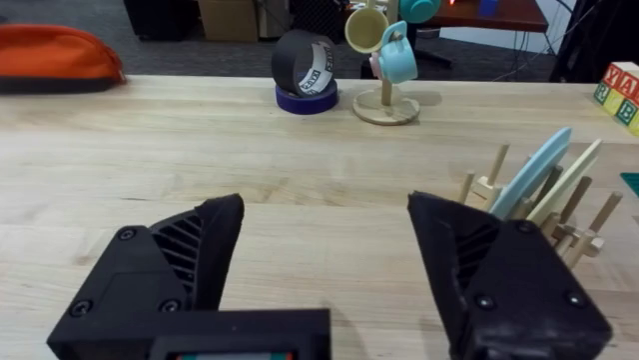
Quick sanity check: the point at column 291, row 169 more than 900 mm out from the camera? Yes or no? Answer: No
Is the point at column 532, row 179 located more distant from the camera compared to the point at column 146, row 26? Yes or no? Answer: No
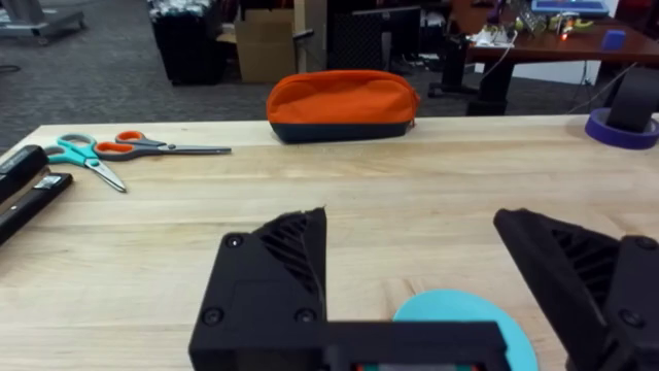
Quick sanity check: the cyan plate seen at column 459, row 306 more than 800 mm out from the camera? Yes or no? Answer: No
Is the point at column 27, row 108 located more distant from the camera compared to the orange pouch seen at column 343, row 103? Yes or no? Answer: Yes
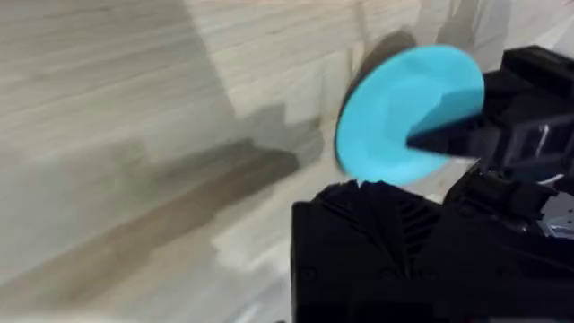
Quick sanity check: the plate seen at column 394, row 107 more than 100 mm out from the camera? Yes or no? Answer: Yes
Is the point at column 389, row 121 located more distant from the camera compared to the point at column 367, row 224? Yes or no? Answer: Yes
